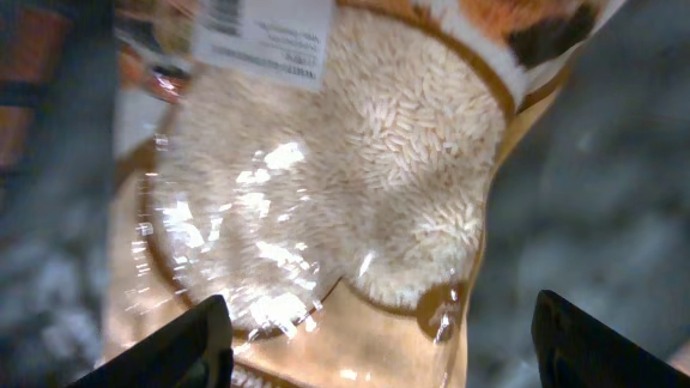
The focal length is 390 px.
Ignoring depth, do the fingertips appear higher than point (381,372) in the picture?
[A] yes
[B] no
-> [A]
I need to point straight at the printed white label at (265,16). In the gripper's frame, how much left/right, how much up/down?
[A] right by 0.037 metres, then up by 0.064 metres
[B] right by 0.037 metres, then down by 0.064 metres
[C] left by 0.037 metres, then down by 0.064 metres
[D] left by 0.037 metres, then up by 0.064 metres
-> [D]
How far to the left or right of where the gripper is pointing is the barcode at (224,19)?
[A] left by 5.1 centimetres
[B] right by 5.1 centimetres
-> [A]
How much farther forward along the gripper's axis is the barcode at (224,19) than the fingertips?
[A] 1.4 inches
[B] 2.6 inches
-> [B]
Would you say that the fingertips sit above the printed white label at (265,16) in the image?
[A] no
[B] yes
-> [A]
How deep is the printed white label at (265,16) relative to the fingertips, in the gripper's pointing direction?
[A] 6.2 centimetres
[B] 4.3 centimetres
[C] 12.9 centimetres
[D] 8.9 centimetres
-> [A]
